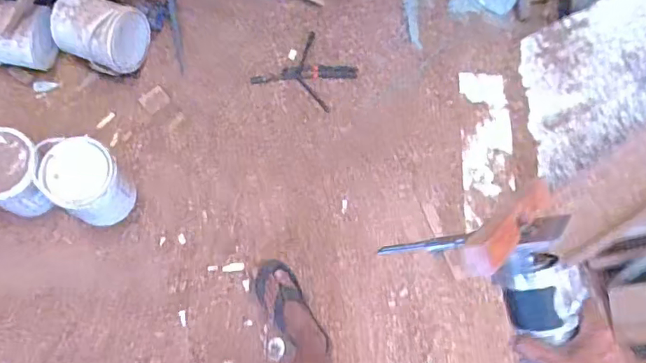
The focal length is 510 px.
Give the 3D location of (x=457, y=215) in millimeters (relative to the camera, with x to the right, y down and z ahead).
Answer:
(395, 104, 1521)

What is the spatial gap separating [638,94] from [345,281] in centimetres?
95.2

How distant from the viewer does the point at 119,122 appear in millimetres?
1624

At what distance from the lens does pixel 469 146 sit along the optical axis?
1622 millimetres

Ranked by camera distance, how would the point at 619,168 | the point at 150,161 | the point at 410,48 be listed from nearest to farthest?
the point at 619,168 → the point at 150,161 → the point at 410,48

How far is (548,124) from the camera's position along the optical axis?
160.9cm

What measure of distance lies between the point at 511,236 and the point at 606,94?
48.5 centimetres

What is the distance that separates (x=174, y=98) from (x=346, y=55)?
574 mm

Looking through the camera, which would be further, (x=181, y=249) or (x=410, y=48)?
(x=410, y=48)

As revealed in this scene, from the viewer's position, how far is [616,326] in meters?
1.455

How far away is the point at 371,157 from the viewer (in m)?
1.588

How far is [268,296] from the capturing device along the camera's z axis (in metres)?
1.323

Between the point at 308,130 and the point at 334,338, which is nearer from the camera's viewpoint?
the point at 334,338

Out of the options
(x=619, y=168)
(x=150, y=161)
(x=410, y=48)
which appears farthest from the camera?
(x=410, y=48)

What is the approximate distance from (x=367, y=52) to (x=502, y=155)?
54.6 centimetres

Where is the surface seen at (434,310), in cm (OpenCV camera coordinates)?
(31.0, 35.9, 141.6)

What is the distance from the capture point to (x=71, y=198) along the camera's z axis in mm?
1342

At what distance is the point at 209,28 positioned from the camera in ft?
5.406

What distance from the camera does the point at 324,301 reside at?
1.421 m

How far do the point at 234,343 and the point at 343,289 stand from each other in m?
0.338

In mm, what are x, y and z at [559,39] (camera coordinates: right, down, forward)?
(738, -440, 1660)

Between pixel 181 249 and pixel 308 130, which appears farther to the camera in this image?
pixel 308 130

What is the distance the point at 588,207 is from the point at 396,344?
62.3 centimetres
